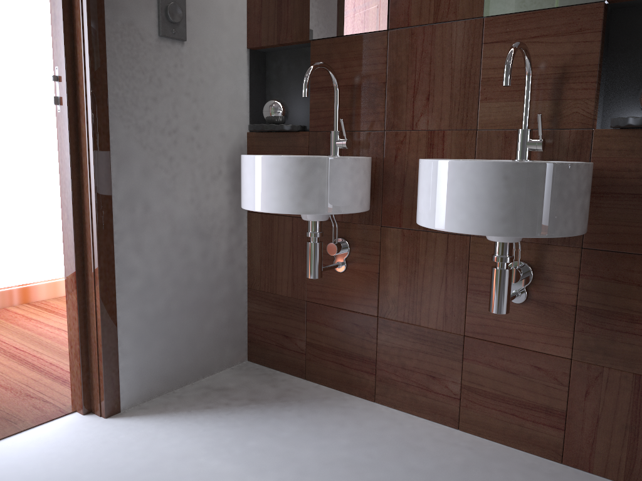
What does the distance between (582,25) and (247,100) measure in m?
1.22

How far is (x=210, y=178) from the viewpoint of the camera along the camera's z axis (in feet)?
6.83

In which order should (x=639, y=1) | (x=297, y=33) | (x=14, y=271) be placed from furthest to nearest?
(x=14, y=271), (x=297, y=33), (x=639, y=1)

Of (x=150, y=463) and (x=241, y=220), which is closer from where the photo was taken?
(x=150, y=463)

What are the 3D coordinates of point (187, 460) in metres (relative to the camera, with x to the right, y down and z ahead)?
(-0.38, 0.63, 1.59)

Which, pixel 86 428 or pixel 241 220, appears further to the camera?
pixel 241 220

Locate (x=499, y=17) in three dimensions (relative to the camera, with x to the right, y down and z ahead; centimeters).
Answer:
(50, -63, 157)

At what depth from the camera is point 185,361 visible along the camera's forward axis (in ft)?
6.83

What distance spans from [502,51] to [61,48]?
1302 millimetres

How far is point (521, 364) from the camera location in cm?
165

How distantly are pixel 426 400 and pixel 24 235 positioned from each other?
2.44 metres

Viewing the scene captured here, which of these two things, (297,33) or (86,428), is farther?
(297,33)

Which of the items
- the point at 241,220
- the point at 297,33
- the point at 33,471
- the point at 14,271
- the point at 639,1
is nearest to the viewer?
the point at 639,1

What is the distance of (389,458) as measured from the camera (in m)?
1.62

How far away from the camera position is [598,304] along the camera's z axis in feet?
4.92

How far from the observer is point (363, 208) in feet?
5.57

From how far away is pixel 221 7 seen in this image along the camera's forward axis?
6.67 feet

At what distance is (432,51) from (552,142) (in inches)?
18.2

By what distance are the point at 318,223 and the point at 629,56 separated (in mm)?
1004

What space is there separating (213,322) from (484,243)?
1084 millimetres

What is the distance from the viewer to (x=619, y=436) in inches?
59.3

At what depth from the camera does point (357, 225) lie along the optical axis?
194cm

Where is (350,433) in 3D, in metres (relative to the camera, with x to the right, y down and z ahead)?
(0.09, 0.61, 1.77)
